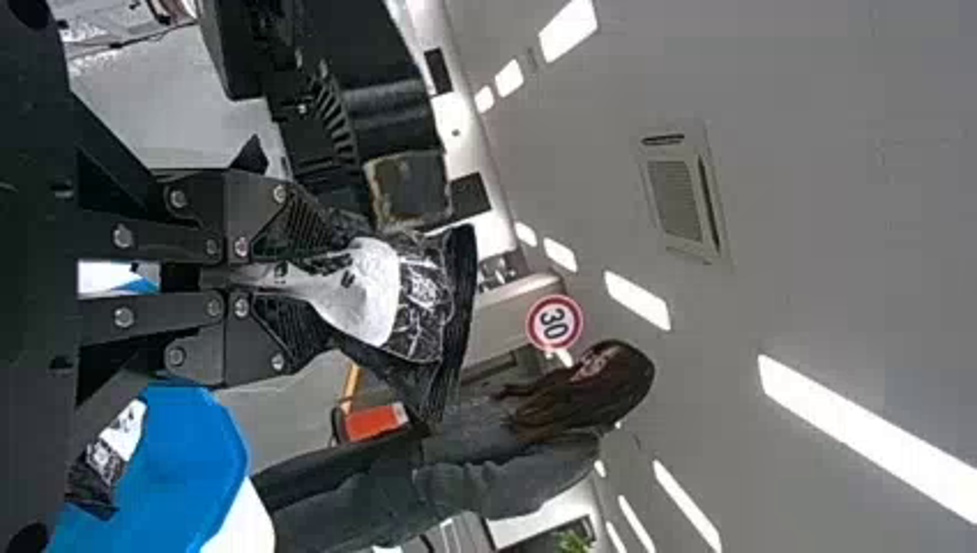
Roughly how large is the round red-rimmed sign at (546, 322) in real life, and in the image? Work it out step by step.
True span ≈ 44.3 cm
Endpoints: (526, 322), (581, 322)
Span in the image = 581 − 526 = 55 px
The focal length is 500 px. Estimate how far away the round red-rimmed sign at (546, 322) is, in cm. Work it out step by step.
Depth = focal length × true span ÷ span in the image = 500 × 44.3 ÷ 55 = 402.7 cm
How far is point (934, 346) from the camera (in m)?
1.920
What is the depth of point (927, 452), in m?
2.056
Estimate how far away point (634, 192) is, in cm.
379.1
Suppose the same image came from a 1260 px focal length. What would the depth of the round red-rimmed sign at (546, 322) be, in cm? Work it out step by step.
Depth = focal length × true span ÷ span in the image = 1260 × 44.3 ÷ 55 = 1014.9 cm
